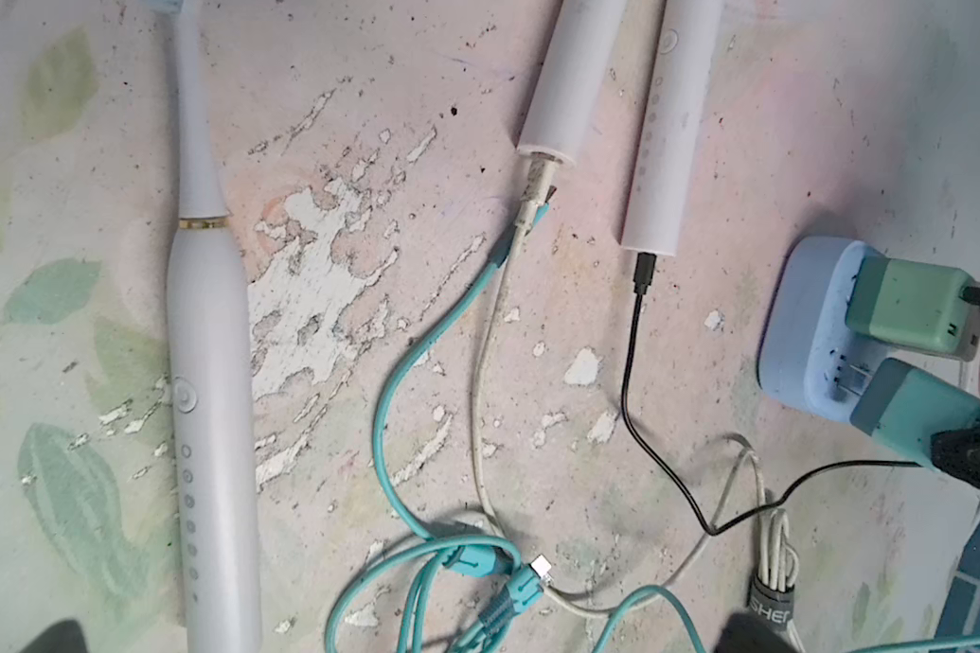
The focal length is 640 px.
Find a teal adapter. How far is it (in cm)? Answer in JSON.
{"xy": [920, 414], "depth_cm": 31.9}
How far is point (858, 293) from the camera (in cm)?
36.0
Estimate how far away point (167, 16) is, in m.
0.187
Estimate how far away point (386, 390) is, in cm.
24.2
